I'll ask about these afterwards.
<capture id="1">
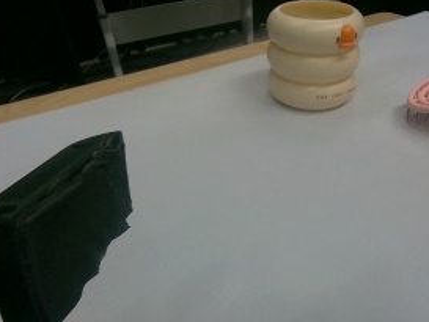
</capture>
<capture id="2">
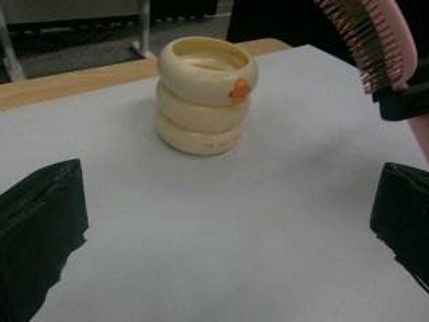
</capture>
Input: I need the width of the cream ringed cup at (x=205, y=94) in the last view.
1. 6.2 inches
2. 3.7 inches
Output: 2.
